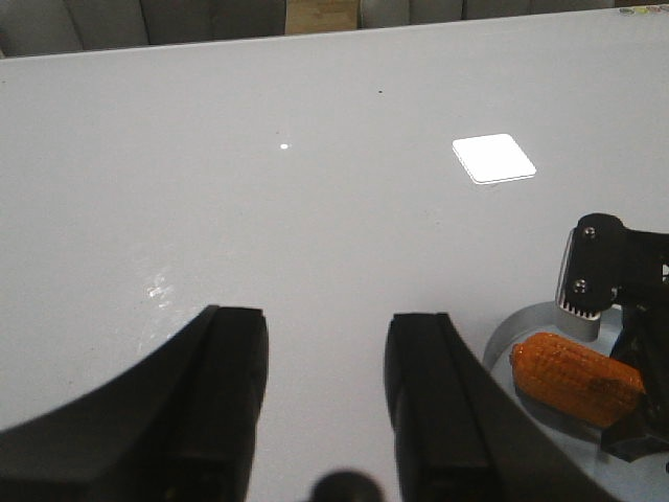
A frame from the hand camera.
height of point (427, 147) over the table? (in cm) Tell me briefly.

Relative to the table, the height of point (427, 147) is 0.0 cm.

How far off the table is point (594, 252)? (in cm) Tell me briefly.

Point (594, 252) is 15.1 cm above the table.

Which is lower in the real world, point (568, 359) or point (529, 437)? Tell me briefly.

The one that's lower is point (568, 359).

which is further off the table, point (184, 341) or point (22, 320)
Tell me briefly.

Of point (184, 341) and point (22, 320), point (184, 341) is higher.

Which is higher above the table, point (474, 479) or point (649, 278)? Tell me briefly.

Of point (474, 479) and point (649, 278), point (474, 479) is higher.

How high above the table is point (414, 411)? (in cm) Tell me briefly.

Point (414, 411) is 28.2 cm above the table.

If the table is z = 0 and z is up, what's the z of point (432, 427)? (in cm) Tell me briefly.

Relative to the table, the height of point (432, 427) is 28.4 cm.

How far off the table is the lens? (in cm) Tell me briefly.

The lens's height over the table is 36.2 cm.

